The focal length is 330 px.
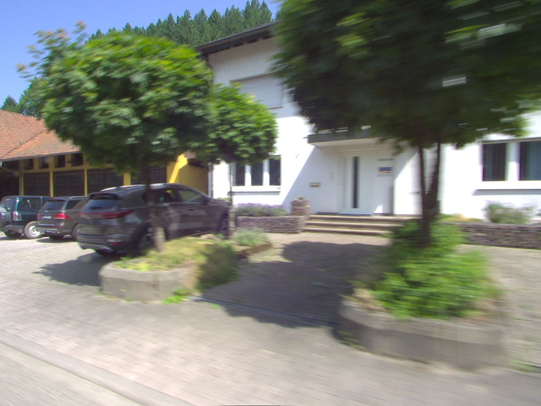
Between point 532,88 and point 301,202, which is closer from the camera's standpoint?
point 532,88

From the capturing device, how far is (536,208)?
27.0 ft

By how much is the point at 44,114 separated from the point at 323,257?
18.2 ft

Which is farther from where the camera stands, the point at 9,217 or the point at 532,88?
the point at 9,217

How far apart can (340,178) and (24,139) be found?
1033 inches

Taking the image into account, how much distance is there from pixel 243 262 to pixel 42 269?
4.48m

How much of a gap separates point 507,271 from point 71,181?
2358 centimetres

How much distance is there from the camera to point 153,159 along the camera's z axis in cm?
618

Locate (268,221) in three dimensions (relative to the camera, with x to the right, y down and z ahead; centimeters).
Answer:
(-7, 55, 1038)

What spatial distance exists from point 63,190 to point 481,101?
978 inches

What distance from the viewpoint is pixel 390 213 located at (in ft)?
34.2

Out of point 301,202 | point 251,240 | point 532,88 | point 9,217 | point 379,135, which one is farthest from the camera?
point 9,217

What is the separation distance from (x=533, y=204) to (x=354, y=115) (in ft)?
24.3

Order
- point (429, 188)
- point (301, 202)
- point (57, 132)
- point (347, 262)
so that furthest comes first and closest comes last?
point (301, 202)
point (347, 262)
point (57, 132)
point (429, 188)

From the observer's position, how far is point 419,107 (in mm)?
2811

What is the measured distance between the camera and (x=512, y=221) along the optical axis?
8040 millimetres

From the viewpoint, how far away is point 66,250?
9.12 meters

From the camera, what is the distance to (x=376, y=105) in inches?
112

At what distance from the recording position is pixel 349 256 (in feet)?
23.0

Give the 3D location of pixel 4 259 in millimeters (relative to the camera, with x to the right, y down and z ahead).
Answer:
(-6962, 1419, 8295)

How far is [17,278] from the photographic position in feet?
20.5

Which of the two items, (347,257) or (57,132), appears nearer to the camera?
(57,132)

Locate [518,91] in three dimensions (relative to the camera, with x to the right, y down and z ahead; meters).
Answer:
(2.08, -0.90, 2.94)
